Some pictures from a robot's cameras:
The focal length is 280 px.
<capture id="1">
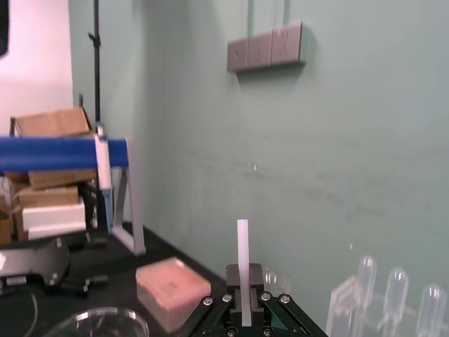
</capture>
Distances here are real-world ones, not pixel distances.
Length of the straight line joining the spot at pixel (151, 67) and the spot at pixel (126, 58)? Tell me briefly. About 0.29 meters, straight-line.
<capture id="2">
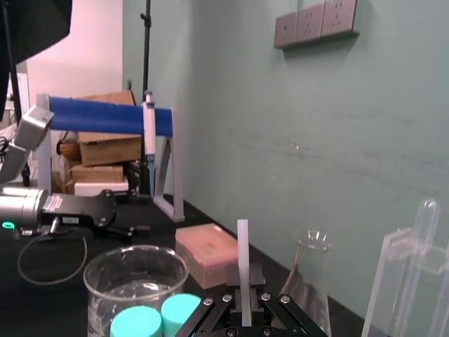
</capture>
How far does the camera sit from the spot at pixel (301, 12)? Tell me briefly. I'd estimate 0.75 meters.
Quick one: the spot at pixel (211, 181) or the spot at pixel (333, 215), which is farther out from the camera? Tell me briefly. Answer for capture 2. The spot at pixel (211, 181), I'd say.
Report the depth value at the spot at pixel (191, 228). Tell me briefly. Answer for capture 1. The spot at pixel (191, 228) sits about 1.15 meters away.
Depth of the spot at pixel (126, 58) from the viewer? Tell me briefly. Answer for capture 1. Estimated at 1.48 meters.
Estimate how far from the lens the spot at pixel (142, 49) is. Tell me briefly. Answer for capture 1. Depth: 1.34 meters.
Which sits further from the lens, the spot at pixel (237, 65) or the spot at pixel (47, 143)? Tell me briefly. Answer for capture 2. I'd go with the spot at pixel (237, 65).
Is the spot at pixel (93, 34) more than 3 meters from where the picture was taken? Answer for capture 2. No
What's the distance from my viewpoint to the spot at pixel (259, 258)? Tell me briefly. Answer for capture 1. Somewhere near 0.87 meters.
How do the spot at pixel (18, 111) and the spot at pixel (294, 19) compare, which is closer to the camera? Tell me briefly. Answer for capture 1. I'd say the spot at pixel (294, 19).
